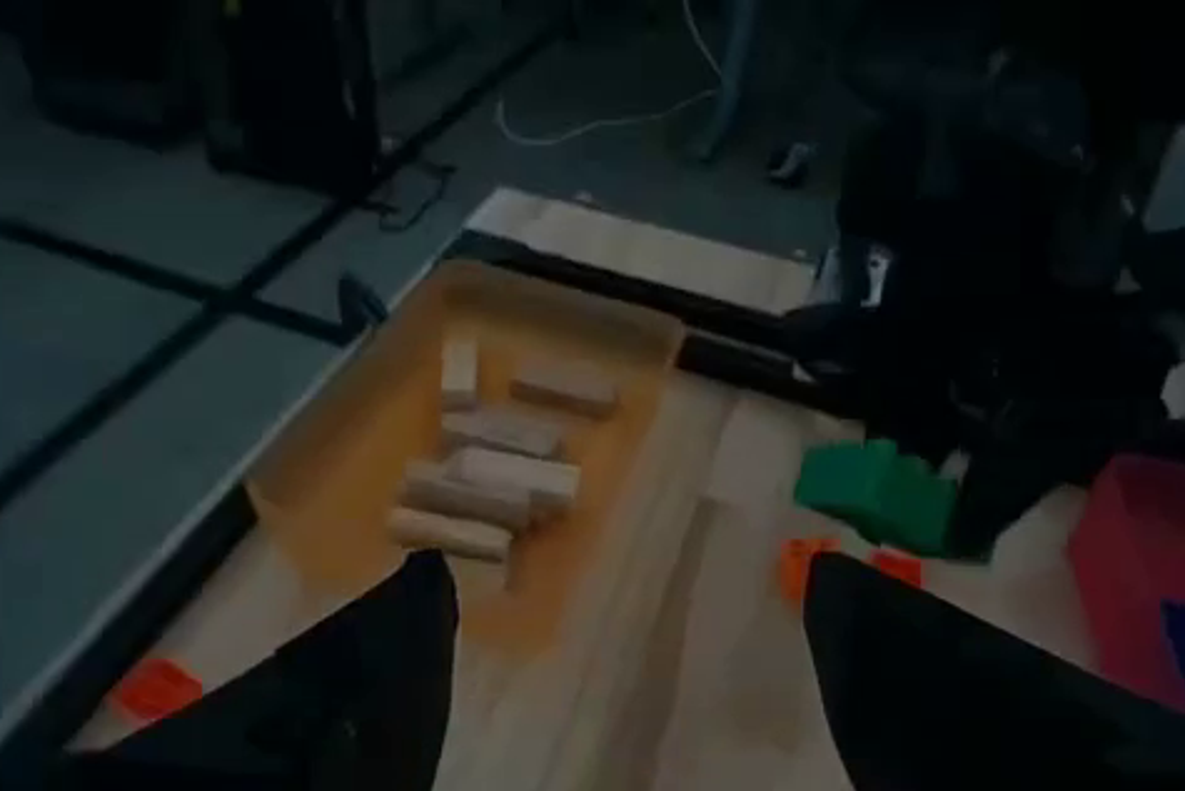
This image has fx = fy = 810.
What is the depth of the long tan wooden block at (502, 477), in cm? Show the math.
Actual size: about 7.6 cm
Edges: (451, 468), (576, 491)
Size in pixels = sqrt((576 - 451)^2 + (491 - 468)^2) = 127 px
Depth = focal length * actual size / size in pixels = 810 * 7.6 / 127 = 48.5 cm
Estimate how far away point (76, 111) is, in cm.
243.3
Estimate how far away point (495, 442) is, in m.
0.518
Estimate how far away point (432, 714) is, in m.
0.092
